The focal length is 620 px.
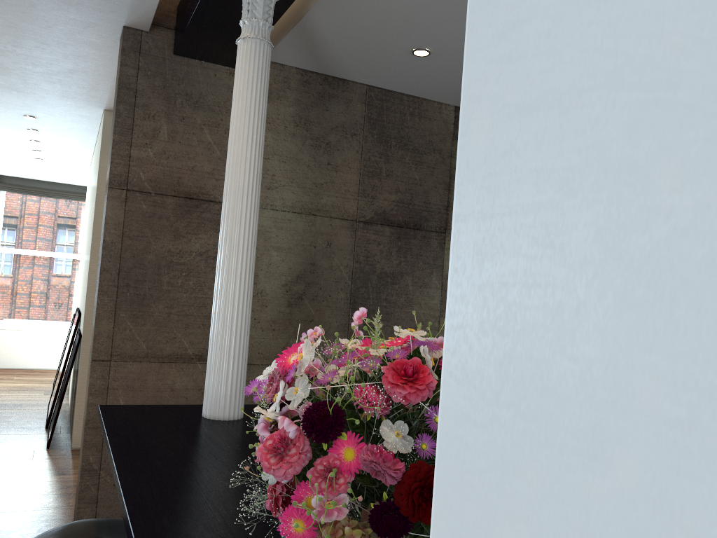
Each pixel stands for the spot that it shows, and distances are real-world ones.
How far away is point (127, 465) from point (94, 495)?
2.00m

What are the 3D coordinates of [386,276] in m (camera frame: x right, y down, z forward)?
(0.20, 0.05, 4.41)

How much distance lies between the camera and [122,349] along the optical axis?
3.65m

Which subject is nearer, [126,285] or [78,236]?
[126,285]

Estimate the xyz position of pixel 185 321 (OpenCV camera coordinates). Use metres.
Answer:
(-1.06, 0.32, 3.81)

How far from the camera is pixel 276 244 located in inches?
160

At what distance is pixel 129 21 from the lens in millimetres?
3605

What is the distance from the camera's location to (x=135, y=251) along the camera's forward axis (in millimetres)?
3686

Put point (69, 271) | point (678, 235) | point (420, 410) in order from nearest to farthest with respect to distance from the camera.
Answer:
1. point (678, 235)
2. point (420, 410)
3. point (69, 271)

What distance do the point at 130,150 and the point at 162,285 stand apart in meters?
0.82

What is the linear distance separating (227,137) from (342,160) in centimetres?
80

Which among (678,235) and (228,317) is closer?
(678,235)

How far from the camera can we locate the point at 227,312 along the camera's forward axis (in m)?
2.67

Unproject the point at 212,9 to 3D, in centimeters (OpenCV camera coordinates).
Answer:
(-74, -131, 314)

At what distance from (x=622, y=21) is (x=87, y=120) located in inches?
255

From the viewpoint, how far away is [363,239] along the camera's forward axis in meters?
4.33

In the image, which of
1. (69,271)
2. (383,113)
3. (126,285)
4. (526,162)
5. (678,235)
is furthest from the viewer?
(69,271)

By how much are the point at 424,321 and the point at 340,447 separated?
3522mm

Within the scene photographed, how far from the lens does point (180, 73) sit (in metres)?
3.81

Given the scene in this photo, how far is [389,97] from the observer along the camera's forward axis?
14.5 ft

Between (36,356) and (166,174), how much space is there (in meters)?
7.36

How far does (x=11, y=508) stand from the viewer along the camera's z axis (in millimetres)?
3947

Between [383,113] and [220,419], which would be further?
[383,113]
